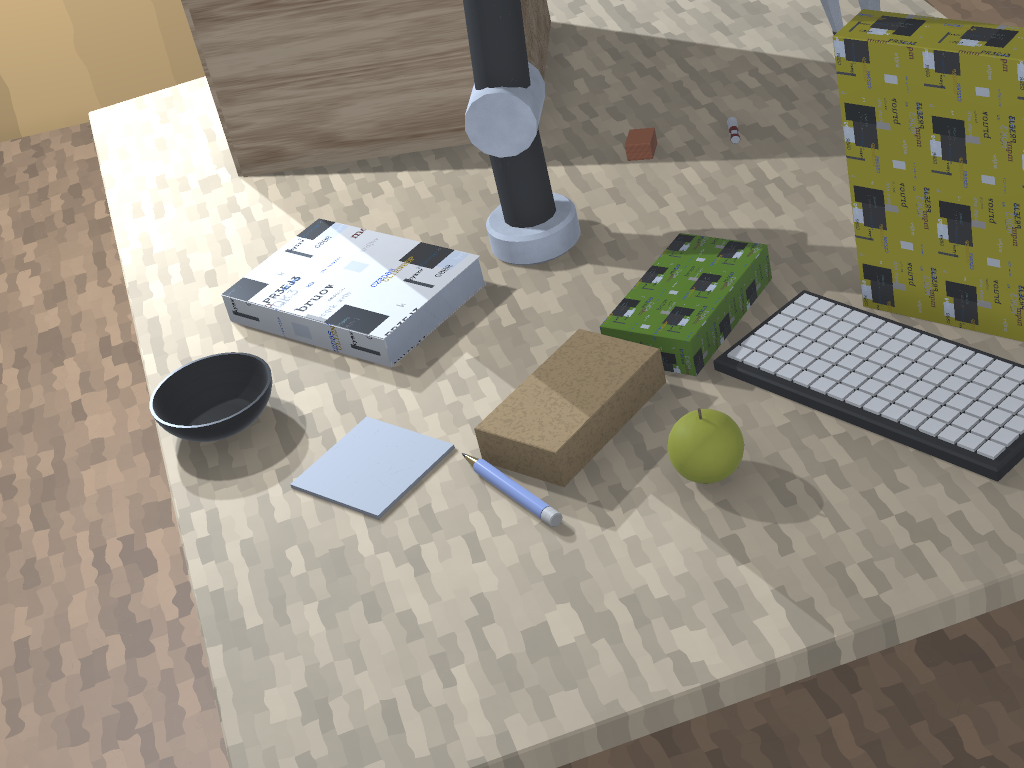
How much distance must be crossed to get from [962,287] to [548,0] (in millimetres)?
956

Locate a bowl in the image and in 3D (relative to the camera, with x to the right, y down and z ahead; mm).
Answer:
[212,396], at (-291, 12, 1823)

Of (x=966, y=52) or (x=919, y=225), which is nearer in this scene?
(x=966, y=52)

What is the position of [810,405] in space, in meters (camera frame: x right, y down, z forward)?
(0.259, 0.019, 1.625)

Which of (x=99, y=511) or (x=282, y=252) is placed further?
(x=99, y=511)

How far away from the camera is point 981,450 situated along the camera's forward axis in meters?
1.511

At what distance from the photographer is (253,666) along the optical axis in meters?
1.504

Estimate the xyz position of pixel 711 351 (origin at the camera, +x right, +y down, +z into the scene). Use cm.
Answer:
(18.3, -3.0, 171.8)

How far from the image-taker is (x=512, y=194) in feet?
6.194

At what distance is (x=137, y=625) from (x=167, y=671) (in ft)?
0.408

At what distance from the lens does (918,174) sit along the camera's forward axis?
1.608 meters

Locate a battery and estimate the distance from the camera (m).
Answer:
(733, 130), 2.036 m

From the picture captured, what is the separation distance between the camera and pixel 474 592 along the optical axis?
1.522m

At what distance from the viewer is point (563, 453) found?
1.596 m

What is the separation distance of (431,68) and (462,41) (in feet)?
0.162

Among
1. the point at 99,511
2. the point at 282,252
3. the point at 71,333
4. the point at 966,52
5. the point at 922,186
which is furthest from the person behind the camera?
the point at 71,333

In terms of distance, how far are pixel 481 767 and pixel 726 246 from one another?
63.4cm

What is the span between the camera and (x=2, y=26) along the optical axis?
4.037 meters

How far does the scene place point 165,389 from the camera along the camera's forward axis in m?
1.804
